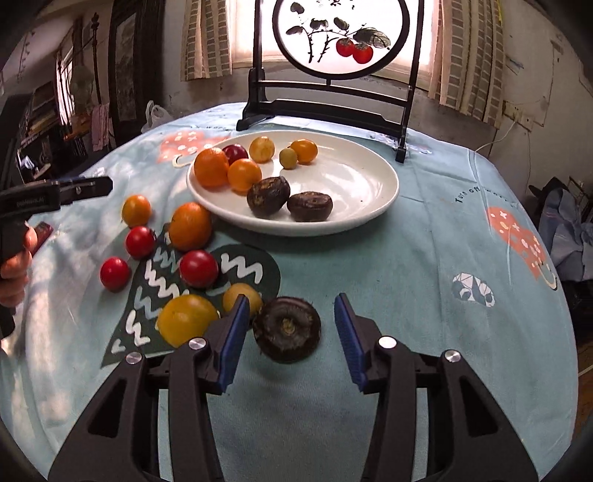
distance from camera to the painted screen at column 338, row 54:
34 centimeters
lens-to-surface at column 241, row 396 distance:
11 centimeters
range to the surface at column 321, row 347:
14 centimeters
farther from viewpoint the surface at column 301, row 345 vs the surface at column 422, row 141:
the surface at column 422, row 141
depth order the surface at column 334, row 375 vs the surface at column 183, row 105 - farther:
the surface at column 183, row 105
